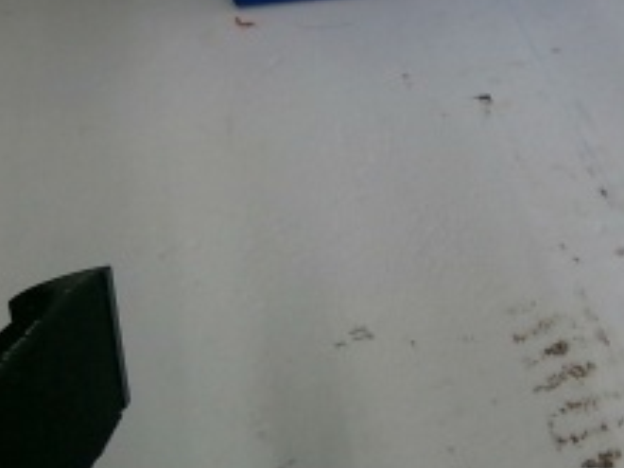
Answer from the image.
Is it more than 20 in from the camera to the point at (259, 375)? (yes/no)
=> No.
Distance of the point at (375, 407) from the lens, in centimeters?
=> Approx. 23.6 cm.
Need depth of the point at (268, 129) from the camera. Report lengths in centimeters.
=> Approx. 30.4 cm.
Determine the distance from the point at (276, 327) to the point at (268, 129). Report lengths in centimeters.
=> Approx. 10.3 cm.
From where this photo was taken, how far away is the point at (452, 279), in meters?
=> Approx. 0.263 m.
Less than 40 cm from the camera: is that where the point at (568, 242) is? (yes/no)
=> Yes.
